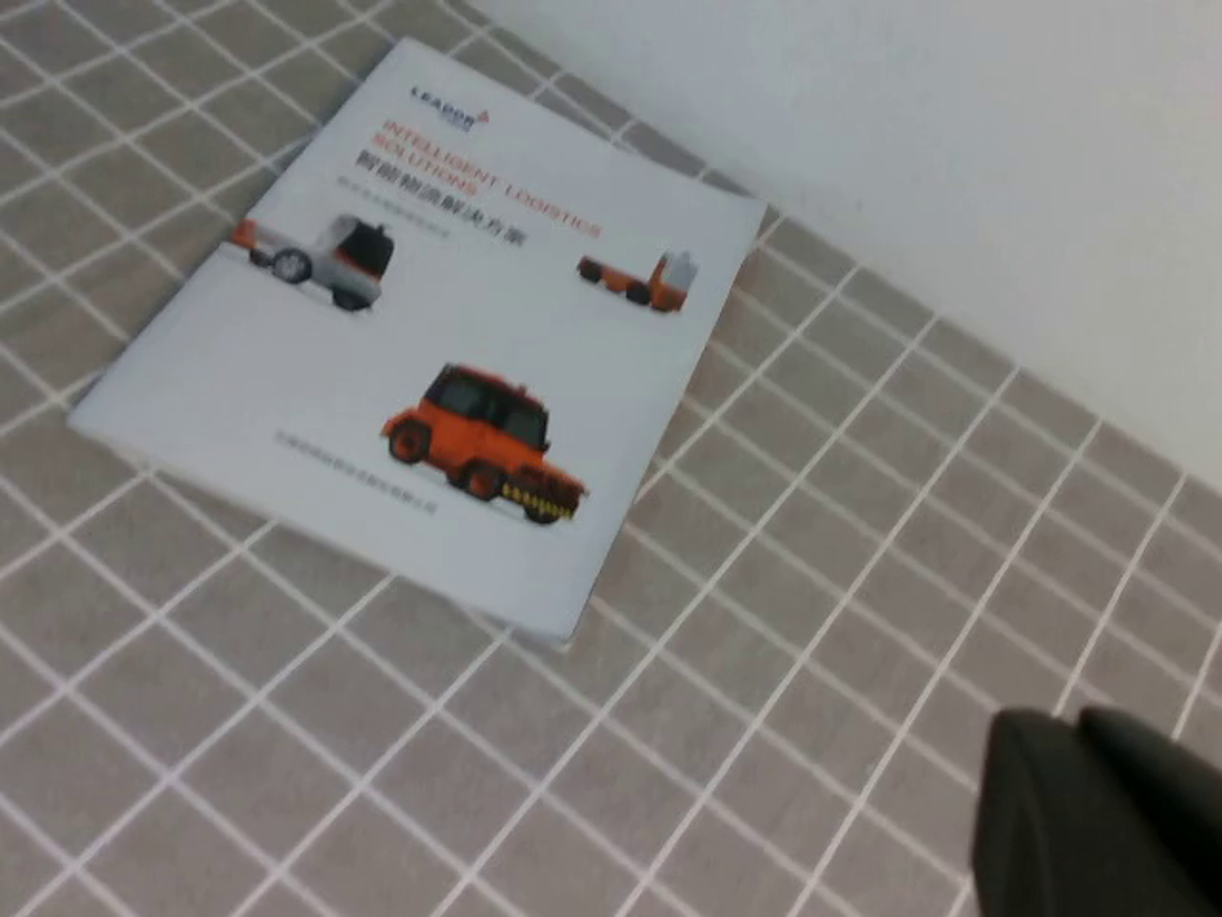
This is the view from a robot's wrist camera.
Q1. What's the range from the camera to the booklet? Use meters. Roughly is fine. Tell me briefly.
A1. The booklet is at a depth of 0.52 m.

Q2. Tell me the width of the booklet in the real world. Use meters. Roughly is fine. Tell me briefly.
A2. The real-world width of the booklet is close to 0.21 m.

